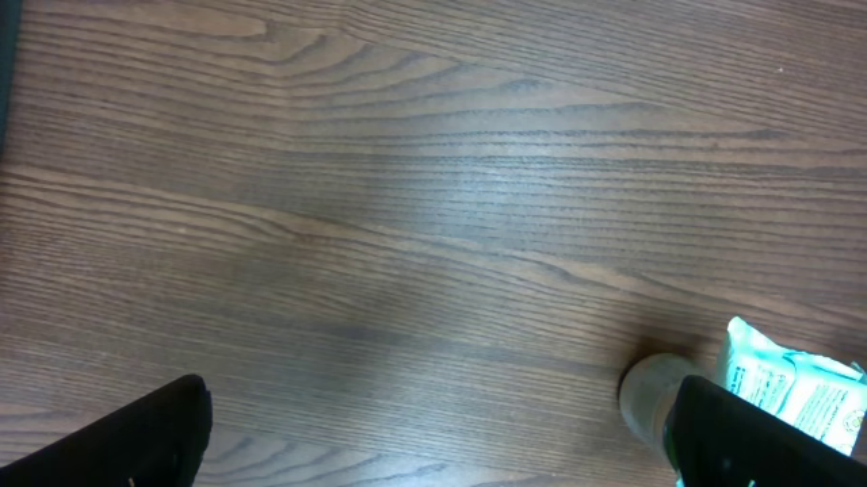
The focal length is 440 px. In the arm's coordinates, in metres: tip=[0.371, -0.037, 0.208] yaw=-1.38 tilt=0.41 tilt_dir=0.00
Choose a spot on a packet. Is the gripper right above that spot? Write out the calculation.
Packet: at (799, 384)
Going straight down, the gripper lands at: (407, 275)
Error right in the image ~ 0.193 m
Error up in the image ~ -0.040 m
Image right, in the arm's axes = (cos(yaw), sin(yaw)) = (cos(-1.38), sin(-1.38)) = (0.190, -0.982)
Image up, in the arm's axes = (-sin(yaw), cos(yaw)) = (0.982, 0.190)
Move = error right * image right + error up * image up = 0.193 * (0.190, -0.982) + (-0.040) * (0.982, 0.190) = (-0.003, -0.197) m
Target = tip + move = (0.371, -0.037) + (-0.003, -0.197) = (0.368, -0.234) m
Distance to move = sqrt((-0.003)**2 + (-0.197)**2) = 0.197 m
Lined up (within 0.02 m)? 0.197 >= 0.02, so no
